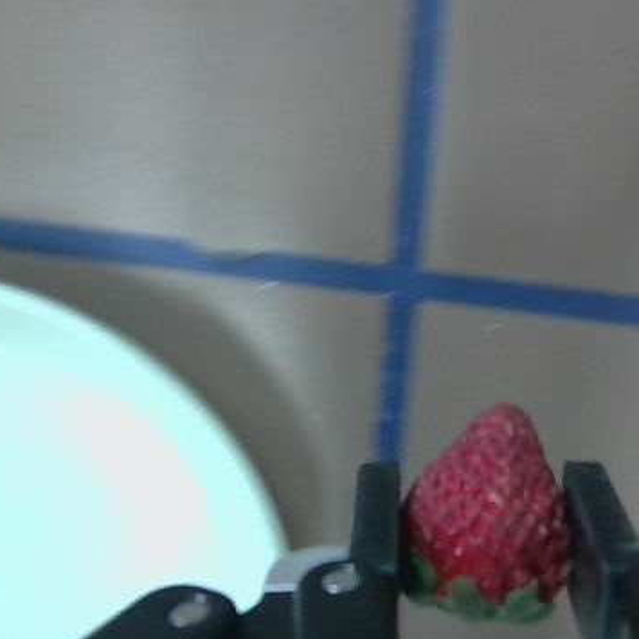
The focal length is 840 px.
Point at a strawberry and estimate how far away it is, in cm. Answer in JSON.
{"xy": [483, 513], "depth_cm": 13.9}
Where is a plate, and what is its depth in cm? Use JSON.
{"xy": [45, 481], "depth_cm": 25.8}
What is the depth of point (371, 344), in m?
0.25
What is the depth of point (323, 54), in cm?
21.5
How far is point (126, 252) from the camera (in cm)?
23.8
